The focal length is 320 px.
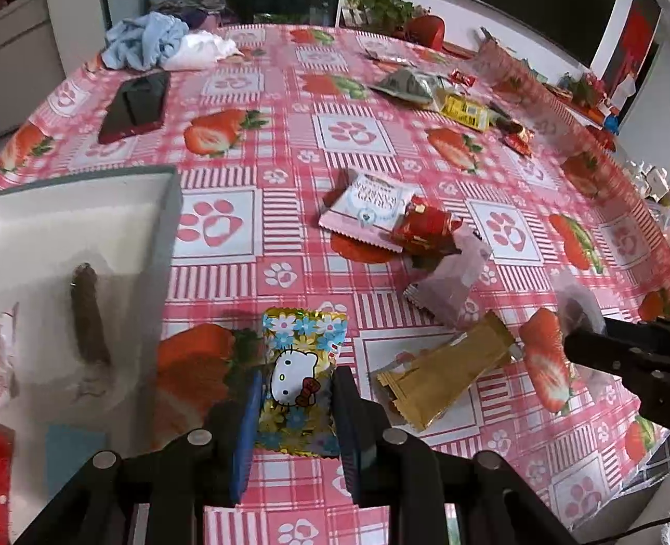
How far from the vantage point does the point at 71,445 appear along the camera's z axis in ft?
0.331

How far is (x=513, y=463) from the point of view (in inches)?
6.04

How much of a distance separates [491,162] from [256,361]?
33.8 centimetres

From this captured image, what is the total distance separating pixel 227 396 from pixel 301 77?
392 mm

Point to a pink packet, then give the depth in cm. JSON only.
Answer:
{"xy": [454, 282], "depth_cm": 20.1}

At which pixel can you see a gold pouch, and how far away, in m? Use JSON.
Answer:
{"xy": [446, 381], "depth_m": 0.163}

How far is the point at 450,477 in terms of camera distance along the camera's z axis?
6.3 centimetres

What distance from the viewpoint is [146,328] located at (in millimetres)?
132

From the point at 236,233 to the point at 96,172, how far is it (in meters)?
0.119

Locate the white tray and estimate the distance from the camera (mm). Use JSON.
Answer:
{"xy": [43, 233], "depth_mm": 174}

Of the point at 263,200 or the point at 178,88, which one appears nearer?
the point at 263,200

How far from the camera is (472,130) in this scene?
36.9cm

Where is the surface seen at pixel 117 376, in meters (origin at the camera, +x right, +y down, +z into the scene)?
(-0.118, 0.056, 0.138)

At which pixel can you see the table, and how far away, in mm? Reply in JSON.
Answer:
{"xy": [283, 202], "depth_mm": 230}

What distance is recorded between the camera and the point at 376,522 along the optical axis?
12.6 cm

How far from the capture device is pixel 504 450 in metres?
0.158

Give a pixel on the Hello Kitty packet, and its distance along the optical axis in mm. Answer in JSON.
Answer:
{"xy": [301, 381], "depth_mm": 111}

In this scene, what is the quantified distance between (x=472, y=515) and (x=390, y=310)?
148mm

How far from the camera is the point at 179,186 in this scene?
0.638 ft

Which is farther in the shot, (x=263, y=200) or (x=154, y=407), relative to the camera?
(x=263, y=200)

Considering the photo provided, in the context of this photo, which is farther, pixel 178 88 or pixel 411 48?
pixel 411 48

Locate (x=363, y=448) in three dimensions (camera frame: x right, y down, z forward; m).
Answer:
(0.008, 0.043, 0.070)
